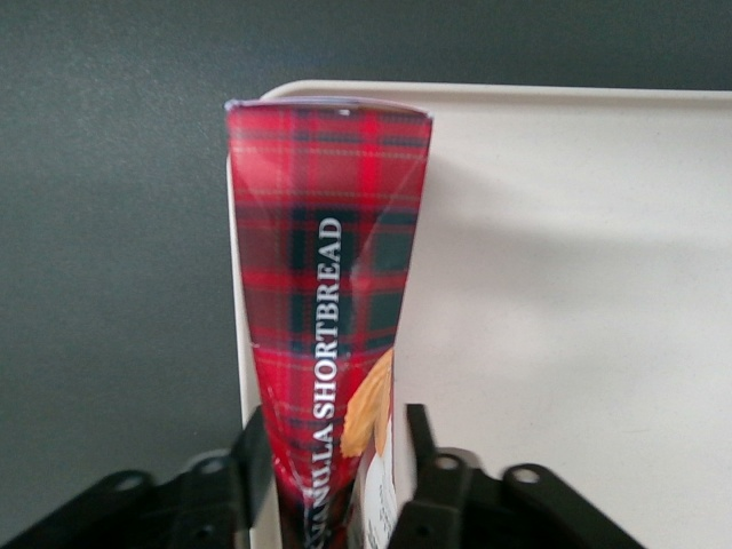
For alignment with the off-white tray at (572, 285), how much vertical motion in the tool frame does the gripper need? Tell me briefly.
Just 43 mm up.
Relative to the gripper, is the off-white tray at (572, 285) on the left?
Nope.
The red cookie box at (326, 285) closer than 200 mm to the fingertips?
Yep.
tcp to the off-white tray at (572, 285) along the approach axis, how far
Tell me briefly.
Approx. 47 mm.
